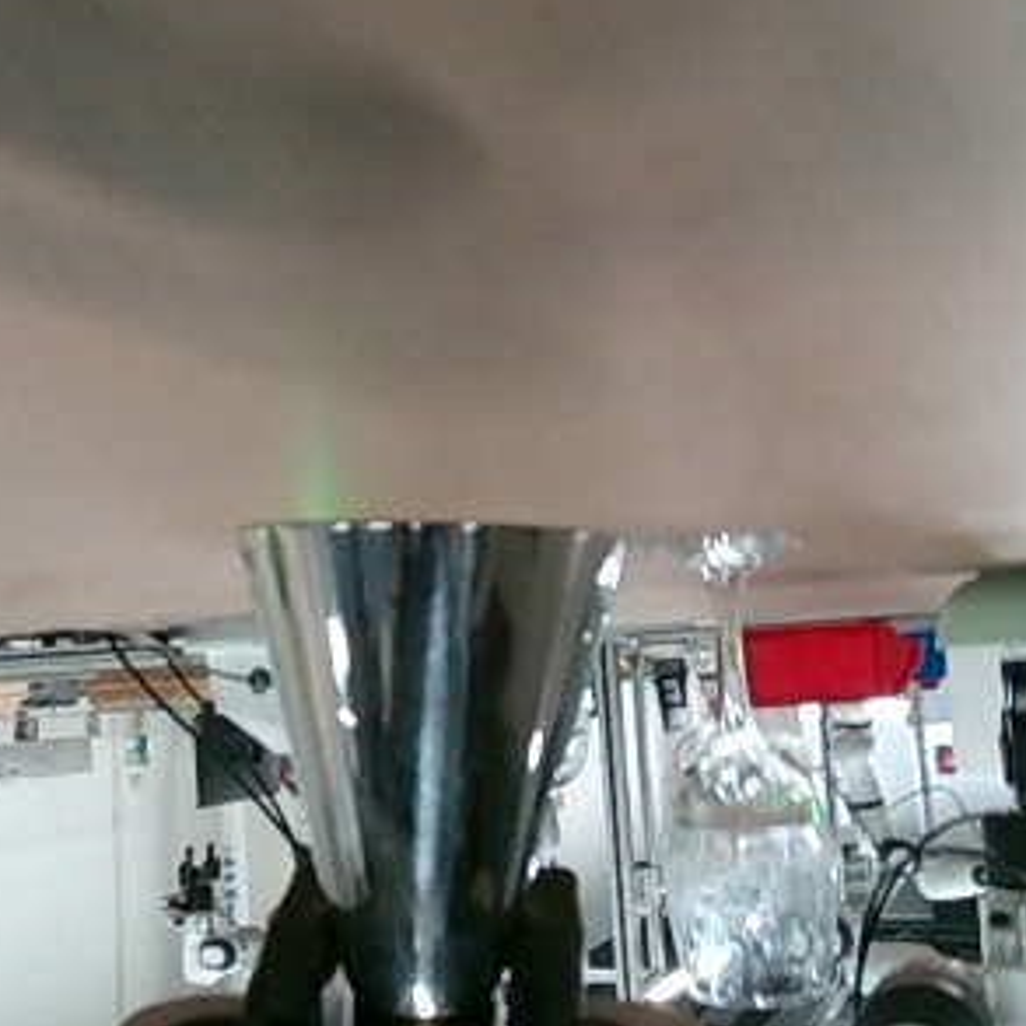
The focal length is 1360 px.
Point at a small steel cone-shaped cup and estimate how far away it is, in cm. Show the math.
Position in the image: (428, 642)
Edges: (432, 523), (432, 1017)
Size in the image = 1017 - 523 = 494 px
Actual size ≈ 4.9 cm
Distance from the camera = focal length * actual size / size in the image = 1360 * 4.9 / 494 = 13.5 cm
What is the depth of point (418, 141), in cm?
12.7
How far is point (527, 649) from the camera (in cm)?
13.4
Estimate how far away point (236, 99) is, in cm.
11.6
